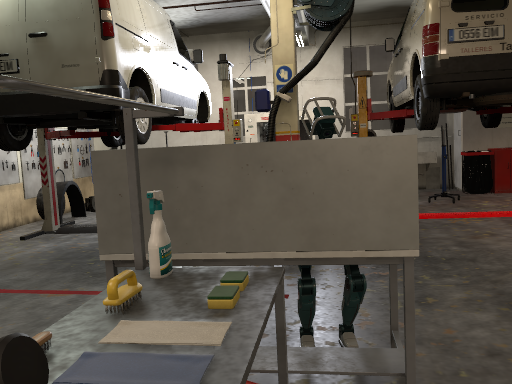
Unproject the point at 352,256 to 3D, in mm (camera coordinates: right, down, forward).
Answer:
(404, 270, 2051)

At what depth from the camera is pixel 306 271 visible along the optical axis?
2.782 metres

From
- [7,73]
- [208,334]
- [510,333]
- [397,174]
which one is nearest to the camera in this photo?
[208,334]

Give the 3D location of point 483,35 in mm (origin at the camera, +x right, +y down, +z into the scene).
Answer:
(2292, -1577, 4940)

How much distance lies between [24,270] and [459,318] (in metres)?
4.417

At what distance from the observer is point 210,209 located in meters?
2.124

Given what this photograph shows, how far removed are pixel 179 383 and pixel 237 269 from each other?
751mm

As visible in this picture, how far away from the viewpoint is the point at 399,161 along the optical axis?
1.981 metres

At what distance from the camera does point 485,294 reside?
3827 millimetres

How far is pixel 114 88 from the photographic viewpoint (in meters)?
4.816

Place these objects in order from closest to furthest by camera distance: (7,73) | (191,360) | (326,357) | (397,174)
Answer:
(191,360) → (397,174) → (326,357) → (7,73)

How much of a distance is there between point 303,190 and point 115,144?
6922 millimetres

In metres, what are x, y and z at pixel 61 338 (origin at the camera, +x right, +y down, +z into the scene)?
(-0.421, 0.317, 1.061)

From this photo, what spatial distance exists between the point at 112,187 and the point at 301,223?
85.2 centimetres

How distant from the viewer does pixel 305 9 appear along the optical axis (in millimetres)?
6267

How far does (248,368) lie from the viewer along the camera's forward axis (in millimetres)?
889

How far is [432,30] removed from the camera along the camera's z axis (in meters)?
5.028

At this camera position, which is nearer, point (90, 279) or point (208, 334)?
point (208, 334)

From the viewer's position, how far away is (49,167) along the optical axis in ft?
25.497

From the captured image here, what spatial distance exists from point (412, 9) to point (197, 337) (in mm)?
6460

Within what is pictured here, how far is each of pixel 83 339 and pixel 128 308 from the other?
0.642ft

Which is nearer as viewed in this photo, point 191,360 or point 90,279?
point 191,360

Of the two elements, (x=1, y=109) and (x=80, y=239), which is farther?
(x=80, y=239)
